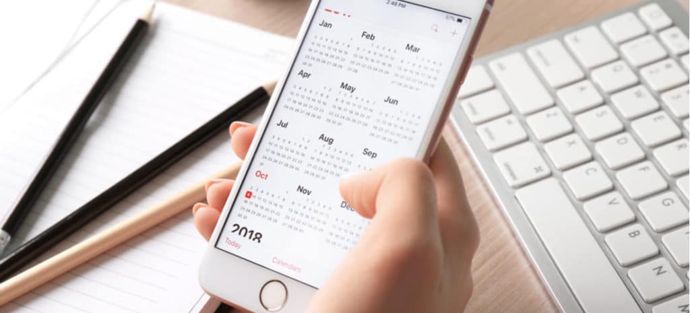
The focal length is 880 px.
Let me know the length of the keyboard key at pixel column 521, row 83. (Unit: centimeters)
Tip to tip, the keyboard key at pixel column 521, row 83 measures about 3.6 cm.
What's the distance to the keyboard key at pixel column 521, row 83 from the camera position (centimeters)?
Judging by eye, the keyboard key at pixel column 521, row 83 is 48.2 cm from the camera.
